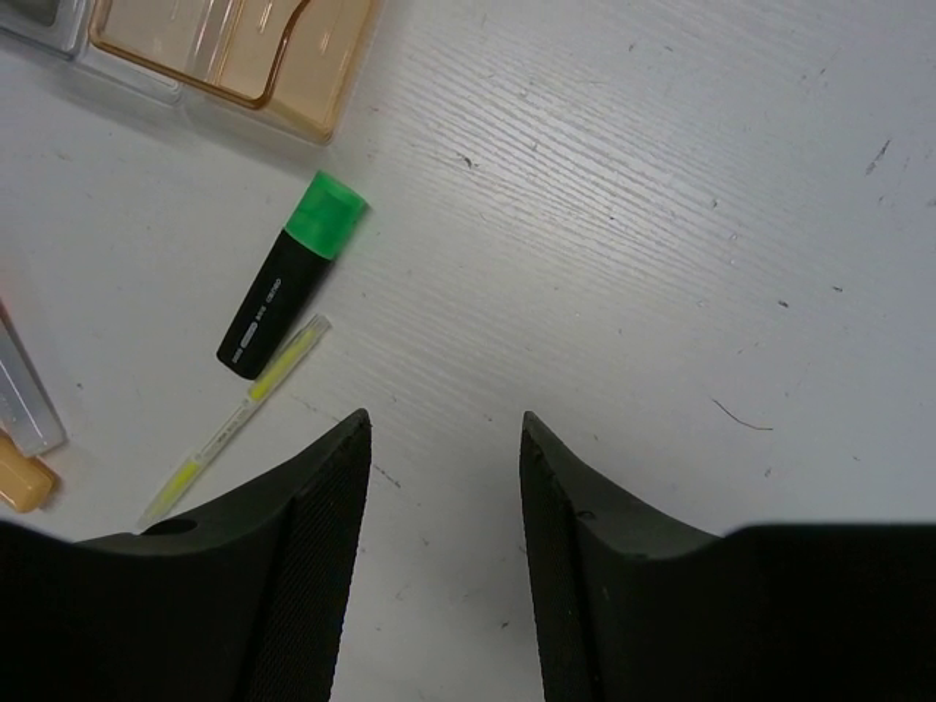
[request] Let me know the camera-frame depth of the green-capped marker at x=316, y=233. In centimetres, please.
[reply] 26.0 centimetres
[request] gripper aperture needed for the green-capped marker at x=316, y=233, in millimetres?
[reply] 26 millimetres
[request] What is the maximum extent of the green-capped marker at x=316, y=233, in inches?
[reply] 4.1 inches
